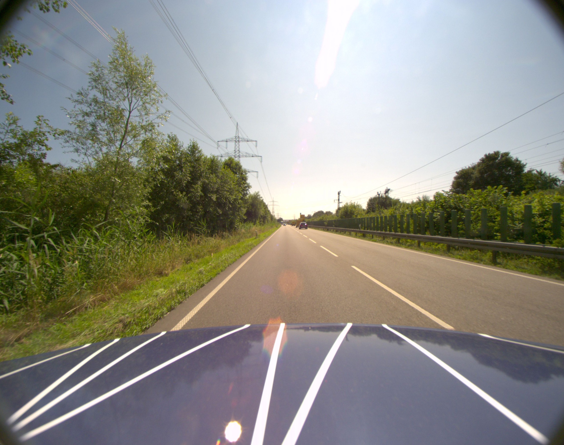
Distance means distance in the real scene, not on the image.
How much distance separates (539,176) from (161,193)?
52.0m

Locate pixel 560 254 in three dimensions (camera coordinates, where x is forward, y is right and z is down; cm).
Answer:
(514, 720, 79)

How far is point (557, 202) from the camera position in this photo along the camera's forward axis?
8167 millimetres

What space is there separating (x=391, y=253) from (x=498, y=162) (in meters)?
45.7

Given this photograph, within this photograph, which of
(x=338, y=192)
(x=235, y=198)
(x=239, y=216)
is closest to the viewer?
(x=235, y=198)

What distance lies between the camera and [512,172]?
3816cm

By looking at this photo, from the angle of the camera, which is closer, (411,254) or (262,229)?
(411,254)

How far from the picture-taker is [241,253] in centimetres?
1059

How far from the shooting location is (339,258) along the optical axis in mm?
8863

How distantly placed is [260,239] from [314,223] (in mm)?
34600

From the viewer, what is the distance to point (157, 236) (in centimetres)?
1244

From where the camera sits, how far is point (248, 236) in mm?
21138

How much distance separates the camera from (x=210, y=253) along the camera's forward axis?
10198 millimetres

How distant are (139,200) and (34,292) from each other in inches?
235

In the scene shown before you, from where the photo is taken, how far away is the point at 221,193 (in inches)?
643

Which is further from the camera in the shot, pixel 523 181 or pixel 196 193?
pixel 523 181

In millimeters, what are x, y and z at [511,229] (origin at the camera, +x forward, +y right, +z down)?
(9036, 10415, 210)

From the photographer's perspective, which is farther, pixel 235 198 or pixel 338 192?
pixel 338 192

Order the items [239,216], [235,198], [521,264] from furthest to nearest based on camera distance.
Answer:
[239,216] > [235,198] > [521,264]

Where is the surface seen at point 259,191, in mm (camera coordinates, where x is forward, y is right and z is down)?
(39083, -4566, -6647)

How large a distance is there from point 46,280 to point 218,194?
13.5 metres

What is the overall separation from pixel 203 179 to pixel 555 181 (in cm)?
5062

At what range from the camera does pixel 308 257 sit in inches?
367
